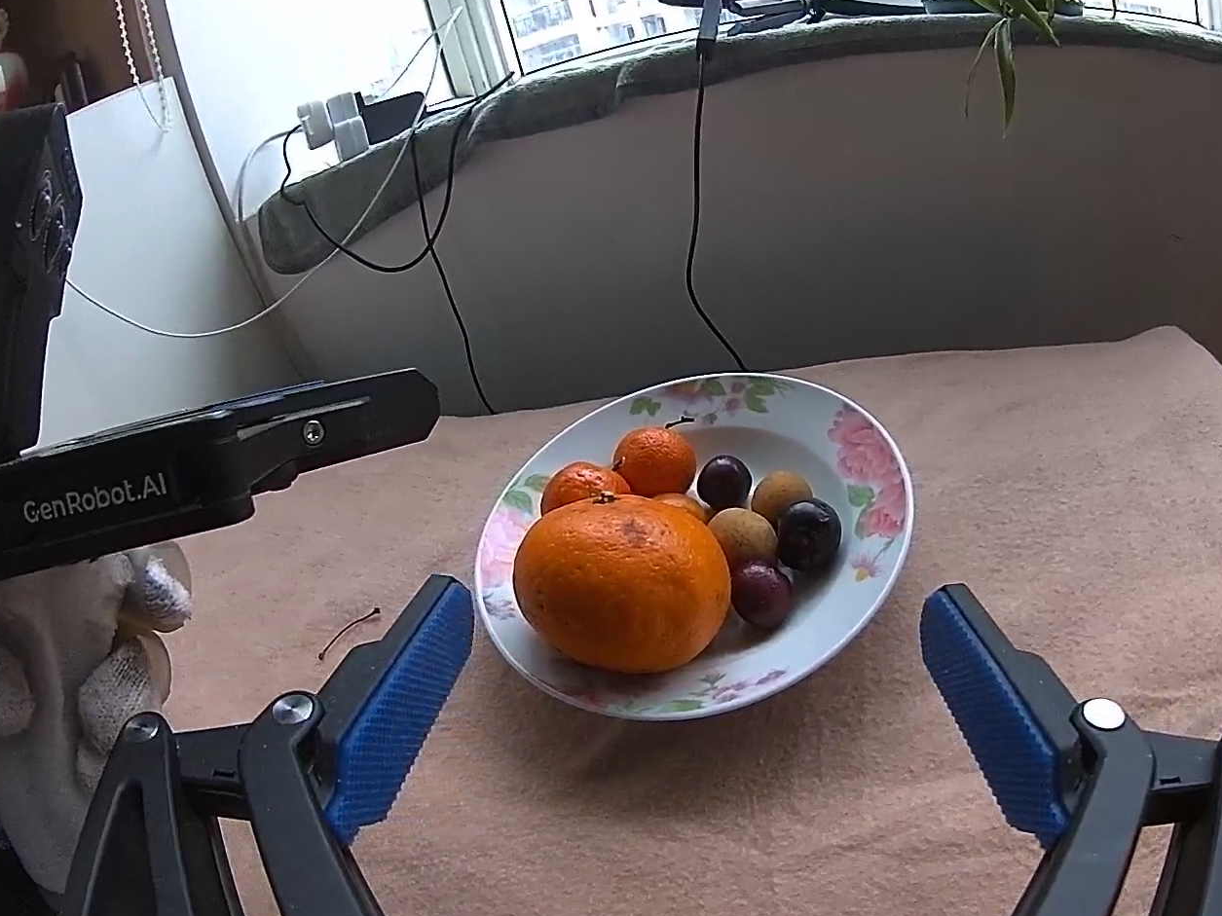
- I need the image direction: is the floral plate at (777, 424) up or down from the beige cloth at (772, 886) in this shot? Answer in JSON.
- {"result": "up"}
- Is the big orange at (626, 587) too wide for fingers limited to a 1.3 inches opening? Answer in JSON.
- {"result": true}
- Quick one: is the floral plate at (777, 424) closer to the lens than the big orange at (626, 587), or farther? Answer in JSON.
- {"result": "farther"}
- In the wrist camera image, which vertical direction is the big orange at (626, 587) from the beige cloth at (772, 886)? Reply with down or up. Answer in JSON.
- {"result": "up"}
